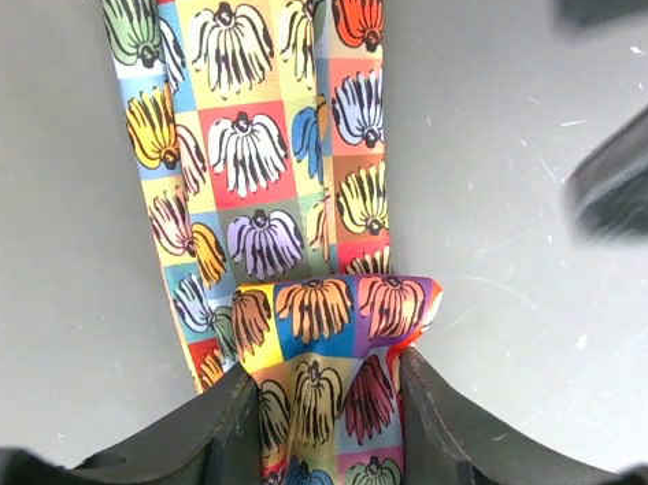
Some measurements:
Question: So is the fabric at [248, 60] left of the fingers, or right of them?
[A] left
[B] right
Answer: A

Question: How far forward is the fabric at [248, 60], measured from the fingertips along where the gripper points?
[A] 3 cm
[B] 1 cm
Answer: A

